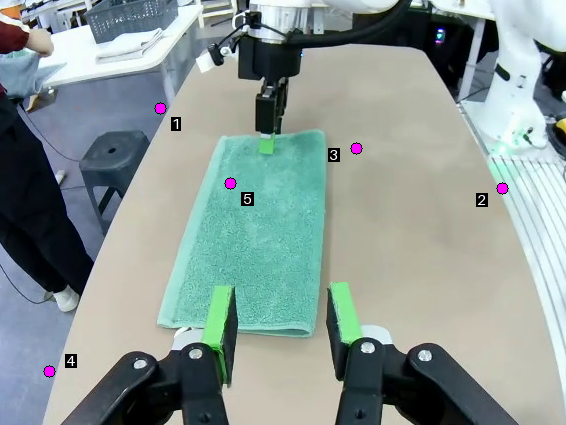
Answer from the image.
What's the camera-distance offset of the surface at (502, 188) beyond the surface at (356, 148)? ~11.8 centimetres.
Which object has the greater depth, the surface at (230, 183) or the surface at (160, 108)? The surface at (160, 108).
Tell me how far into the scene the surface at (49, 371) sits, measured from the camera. ~115.6 centimetres.
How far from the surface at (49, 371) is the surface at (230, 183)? ~126.5 centimetres.
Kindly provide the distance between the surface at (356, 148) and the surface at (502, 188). ~38.9 centimetres.
